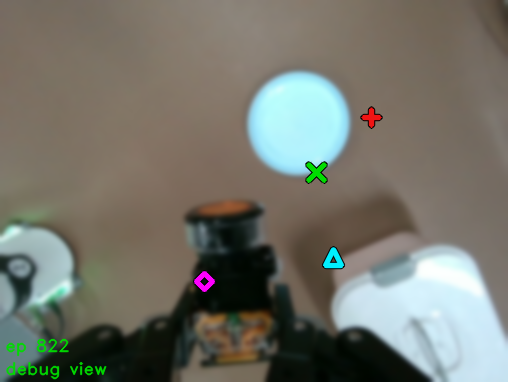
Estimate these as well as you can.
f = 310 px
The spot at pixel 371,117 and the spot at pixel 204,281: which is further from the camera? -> the spot at pixel 371,117
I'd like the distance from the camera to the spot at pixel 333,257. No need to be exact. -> 65 cm
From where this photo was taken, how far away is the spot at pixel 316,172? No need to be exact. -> 61 cm
